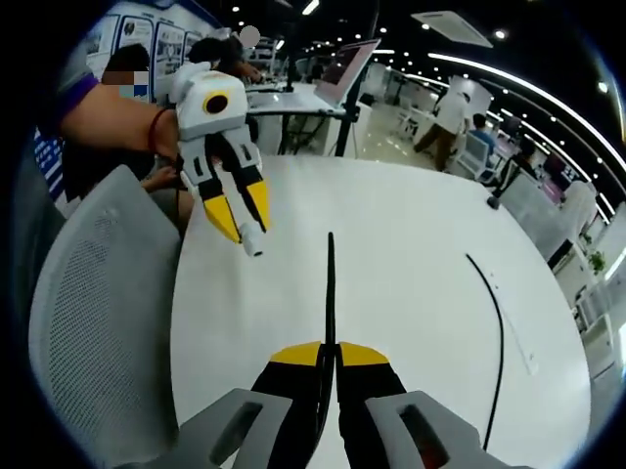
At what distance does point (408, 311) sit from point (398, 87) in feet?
20.465

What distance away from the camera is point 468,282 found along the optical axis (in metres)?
0.334

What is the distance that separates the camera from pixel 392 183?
0.537m

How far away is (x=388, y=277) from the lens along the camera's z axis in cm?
31.3

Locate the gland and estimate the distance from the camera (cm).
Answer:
(252, 245), 17.1 cm

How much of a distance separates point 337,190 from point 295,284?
0.262 metres

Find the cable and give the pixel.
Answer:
[330,283]

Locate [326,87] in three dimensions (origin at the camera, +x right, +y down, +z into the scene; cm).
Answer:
(1.3, -52.7, 55.4)

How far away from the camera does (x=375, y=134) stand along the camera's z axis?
3.688m

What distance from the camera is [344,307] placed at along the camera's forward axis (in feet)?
0.871

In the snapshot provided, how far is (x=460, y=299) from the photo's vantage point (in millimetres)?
303

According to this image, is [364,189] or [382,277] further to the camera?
[364,189]

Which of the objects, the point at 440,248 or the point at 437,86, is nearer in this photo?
the point at 440,248

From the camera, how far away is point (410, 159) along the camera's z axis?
10.069ft

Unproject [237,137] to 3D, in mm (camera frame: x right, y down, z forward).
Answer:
(-95, -119, 196)

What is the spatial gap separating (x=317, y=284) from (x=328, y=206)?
0.592 ft

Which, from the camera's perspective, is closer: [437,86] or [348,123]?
[348,123]

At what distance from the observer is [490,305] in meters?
0.304

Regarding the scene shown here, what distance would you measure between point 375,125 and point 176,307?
16.269 ft
